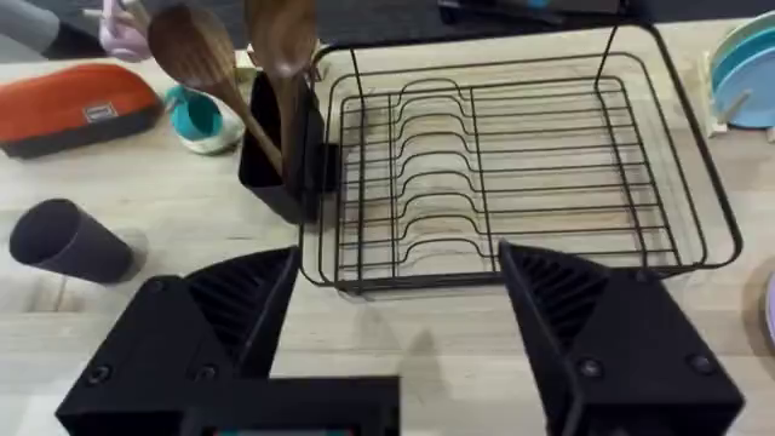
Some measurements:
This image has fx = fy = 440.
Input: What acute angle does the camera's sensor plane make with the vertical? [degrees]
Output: 64
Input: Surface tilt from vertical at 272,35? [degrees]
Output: 40
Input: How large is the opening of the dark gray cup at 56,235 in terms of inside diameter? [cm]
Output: 6.7
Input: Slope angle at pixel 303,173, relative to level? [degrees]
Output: 83
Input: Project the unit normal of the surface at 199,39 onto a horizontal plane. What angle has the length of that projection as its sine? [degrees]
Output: 56
